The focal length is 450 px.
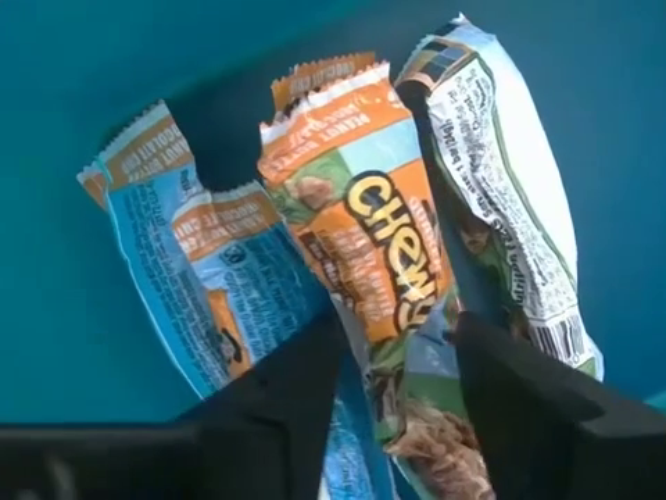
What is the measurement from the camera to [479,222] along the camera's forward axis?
10.2 centimetres

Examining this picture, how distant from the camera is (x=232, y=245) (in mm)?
101

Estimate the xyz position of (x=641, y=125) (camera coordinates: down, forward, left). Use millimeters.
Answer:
(-37, 130, -93)

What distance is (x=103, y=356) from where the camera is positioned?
138 millimetres

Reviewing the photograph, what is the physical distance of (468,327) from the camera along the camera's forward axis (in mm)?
96

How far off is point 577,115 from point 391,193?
0.267 feet

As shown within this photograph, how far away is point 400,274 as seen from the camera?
85mm

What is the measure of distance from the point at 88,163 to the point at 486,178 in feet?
0.341

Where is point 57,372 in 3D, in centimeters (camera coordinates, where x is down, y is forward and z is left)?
(3.7, 13.9, 8.3)

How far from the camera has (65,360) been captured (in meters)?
0.138

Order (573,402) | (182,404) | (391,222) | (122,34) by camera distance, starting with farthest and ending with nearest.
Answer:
1. (182,404)
2. (122,34)
3. (391,222)
4. (573,402)

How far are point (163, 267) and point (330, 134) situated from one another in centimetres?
5.4

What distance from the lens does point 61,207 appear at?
0.127 meters

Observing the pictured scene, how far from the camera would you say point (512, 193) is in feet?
0.323

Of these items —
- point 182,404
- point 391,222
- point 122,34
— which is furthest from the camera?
point 182,404

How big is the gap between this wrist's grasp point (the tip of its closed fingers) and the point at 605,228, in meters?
0.081

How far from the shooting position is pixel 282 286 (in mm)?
99

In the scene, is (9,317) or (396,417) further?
(9,317)

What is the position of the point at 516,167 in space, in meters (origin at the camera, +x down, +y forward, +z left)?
(-0.018, 0.098, -0.041)

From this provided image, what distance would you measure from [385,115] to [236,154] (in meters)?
0.055

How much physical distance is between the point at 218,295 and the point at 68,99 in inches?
2.70

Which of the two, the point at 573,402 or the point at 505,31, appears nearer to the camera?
the point at 573,402

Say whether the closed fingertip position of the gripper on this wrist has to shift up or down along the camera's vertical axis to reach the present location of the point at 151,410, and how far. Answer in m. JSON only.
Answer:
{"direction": "down", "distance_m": 0.031}

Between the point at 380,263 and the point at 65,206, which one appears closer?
the point at 380,263

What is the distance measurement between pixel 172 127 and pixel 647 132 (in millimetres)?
134

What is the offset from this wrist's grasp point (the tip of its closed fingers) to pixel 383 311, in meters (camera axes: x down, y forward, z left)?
(-0.007, -0.022, 0.006)

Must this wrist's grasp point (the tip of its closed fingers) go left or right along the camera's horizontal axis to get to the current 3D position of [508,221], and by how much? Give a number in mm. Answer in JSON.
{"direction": "right", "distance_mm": 24}
